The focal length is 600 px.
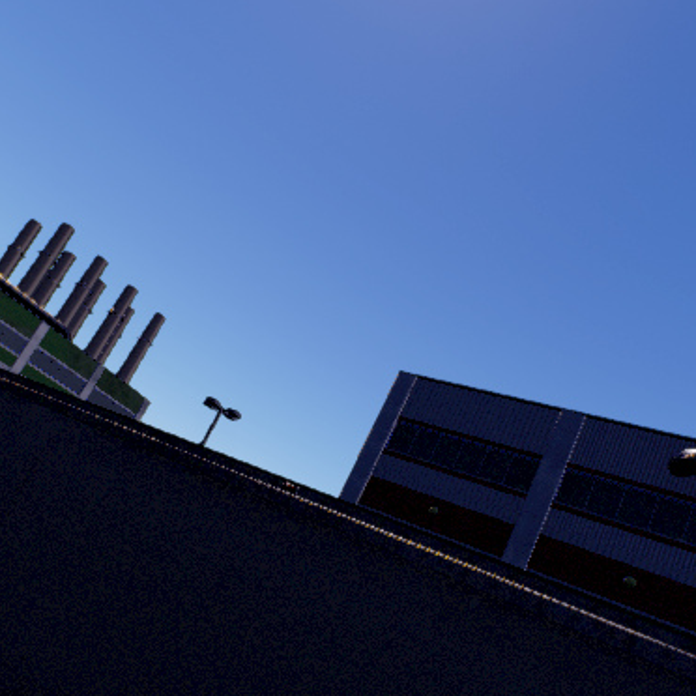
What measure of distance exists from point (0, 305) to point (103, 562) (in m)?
58.2

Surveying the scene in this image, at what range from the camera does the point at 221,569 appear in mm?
4375

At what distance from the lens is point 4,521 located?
553 cm

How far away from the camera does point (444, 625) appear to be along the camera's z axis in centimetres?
360

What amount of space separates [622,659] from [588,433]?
24.1 metres

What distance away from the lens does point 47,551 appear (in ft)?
16.8

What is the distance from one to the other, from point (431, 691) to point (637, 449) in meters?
23.9

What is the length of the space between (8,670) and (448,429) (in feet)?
81.0

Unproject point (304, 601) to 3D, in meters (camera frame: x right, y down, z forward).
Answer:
(-0.31, 1.81, 4.00)

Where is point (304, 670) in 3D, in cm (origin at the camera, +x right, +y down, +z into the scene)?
(-30, 218, 373)

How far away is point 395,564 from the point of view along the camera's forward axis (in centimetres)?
393

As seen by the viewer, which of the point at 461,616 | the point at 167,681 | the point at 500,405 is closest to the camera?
the point at 461,616

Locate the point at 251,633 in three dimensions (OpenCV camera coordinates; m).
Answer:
(-0.69, 2.06, 4.00)

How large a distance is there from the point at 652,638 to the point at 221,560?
2928 millimetres

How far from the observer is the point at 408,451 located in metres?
28.2

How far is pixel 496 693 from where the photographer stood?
3.29m

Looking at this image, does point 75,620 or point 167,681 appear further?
point 75,620

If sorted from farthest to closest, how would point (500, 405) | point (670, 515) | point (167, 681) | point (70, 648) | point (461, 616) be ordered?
point (500, 405), point (670, 515), point (70, 648), point (167, 681), point (461, 616)

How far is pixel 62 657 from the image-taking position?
4.44m

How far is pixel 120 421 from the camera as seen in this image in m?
5.73

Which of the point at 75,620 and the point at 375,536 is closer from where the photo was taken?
the point at 375,536

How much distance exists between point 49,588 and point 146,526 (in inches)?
42.8
